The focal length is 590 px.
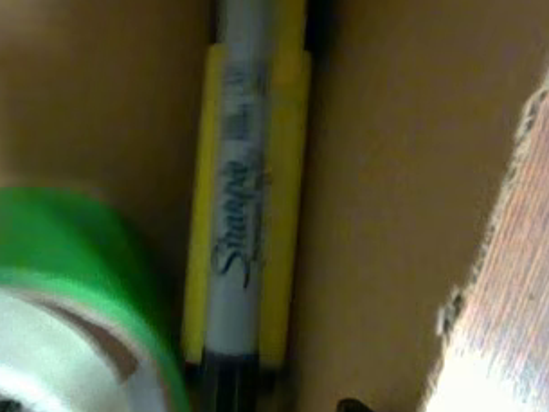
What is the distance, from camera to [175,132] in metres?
0.17

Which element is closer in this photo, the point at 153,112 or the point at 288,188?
the point at 288,188

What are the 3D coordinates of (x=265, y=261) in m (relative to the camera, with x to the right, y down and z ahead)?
(-0.003, 0.013, 0.136)

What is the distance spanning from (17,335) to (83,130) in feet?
0.23

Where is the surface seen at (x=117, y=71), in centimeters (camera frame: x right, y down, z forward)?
(-4.3, -3.7, 15.6)

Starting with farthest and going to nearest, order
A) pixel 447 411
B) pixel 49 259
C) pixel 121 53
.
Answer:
pixel 447 411, pixel 121 53, pixel 49 259

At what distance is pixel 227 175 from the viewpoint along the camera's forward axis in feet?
0.43

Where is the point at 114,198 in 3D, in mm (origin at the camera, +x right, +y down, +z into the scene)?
(-48, -2, 169)

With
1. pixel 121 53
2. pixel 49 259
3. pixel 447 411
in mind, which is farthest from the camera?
pixel 447 411

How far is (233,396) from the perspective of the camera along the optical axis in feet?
0.45

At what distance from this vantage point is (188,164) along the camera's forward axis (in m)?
0.17

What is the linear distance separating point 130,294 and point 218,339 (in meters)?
0.02

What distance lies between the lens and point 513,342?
0.727 feet

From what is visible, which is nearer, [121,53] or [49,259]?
[49,259]

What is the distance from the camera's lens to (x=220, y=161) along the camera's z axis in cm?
13.2

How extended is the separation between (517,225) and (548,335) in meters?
0.05

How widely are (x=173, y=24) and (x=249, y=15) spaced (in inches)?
1.32

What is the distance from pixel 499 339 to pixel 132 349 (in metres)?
0.14

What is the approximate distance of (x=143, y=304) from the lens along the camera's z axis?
0.14 meters

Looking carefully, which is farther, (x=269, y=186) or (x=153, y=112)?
(x=153, y=112)

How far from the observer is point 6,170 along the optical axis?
0.16 m

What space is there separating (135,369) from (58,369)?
2.9 cm

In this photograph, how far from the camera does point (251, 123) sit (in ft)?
0.43
